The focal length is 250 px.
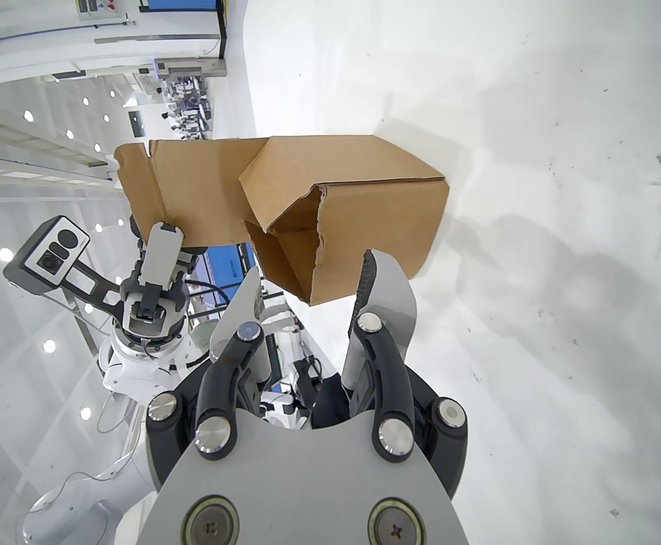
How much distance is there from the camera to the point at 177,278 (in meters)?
0.222

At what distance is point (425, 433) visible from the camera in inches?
2.63

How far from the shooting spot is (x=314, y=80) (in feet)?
0.855

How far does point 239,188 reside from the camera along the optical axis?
7.11 inches

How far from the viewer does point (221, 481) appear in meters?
0.053

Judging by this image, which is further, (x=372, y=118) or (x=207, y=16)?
(x=207, y=16)

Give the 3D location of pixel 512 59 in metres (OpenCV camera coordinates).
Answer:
(0.086, -0.089, 0.099)

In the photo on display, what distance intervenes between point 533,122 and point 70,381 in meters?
5.169

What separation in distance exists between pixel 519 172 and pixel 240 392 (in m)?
0.144

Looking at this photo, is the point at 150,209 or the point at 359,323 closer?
the point at 359,323

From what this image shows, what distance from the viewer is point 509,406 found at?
5.37 inches

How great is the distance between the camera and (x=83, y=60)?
7.662 ft

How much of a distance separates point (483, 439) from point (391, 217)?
6.47 inches

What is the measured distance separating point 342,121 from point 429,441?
24.8cm

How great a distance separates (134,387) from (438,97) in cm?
40.8

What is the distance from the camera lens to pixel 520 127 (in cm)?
10.4

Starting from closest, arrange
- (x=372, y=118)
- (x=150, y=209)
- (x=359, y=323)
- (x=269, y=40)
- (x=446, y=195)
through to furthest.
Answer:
1. (x=359, y=323)
2. (x=446, y=195)
3. (x=150, y=209)
4. (x=372, y=118)
5. (x=269, y=40)

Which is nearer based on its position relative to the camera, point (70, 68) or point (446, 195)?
point (446, 195)

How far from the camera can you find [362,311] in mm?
92

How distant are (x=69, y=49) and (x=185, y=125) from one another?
1806mm

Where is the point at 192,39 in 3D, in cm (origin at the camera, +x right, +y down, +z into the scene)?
(-130.4, -237.6, 253.9)

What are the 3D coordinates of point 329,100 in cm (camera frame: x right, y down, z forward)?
(1.2, -16.3, 24.7)

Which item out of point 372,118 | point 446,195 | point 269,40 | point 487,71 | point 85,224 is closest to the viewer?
point 487,71
